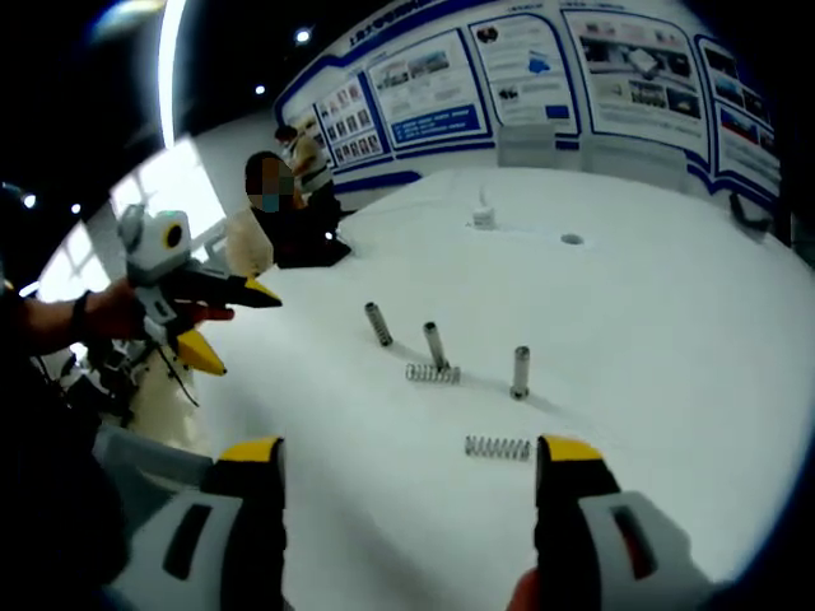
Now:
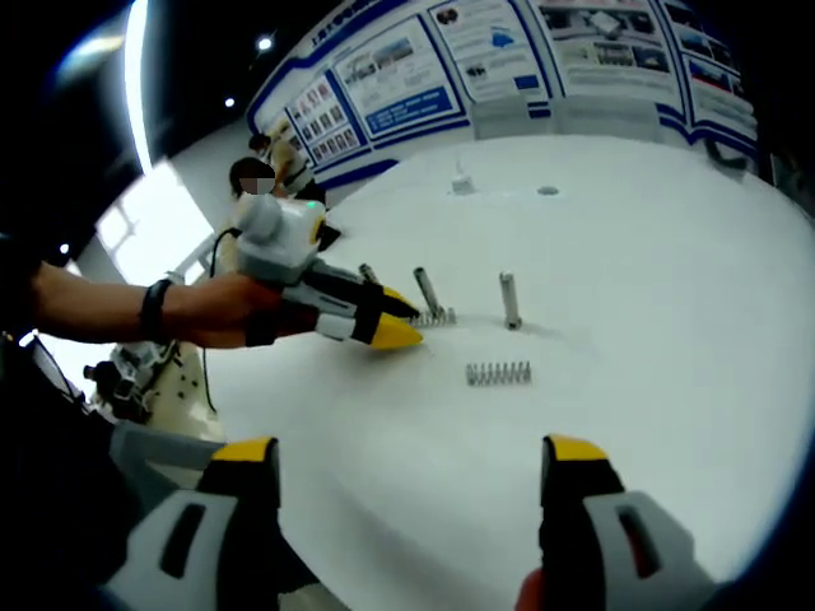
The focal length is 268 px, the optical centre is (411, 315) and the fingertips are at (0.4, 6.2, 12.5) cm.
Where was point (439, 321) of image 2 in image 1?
[443, 377]
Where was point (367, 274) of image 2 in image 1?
[374, 314]
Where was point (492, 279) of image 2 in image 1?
[504, 341]
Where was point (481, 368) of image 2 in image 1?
[480, 440]
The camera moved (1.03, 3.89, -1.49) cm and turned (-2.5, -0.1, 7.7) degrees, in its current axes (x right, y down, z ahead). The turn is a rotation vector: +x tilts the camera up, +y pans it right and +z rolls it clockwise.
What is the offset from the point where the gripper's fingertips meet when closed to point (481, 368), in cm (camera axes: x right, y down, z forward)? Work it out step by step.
Match in image 1: (480, 440)
Lens distortion: too large to triangulate
Depth by eye ≈ 20.8 cm
Right of the camera ≈ 5.7 cm
Down from the camera ≈ 4.3 cm
From the fingertips = (right, down, depth) − fingertips = (5.7, 4.3, 20.8) − (0.4, 6.2, 12.5) = (5.3, -1.9, 8.3) cm
Between the fingers? no
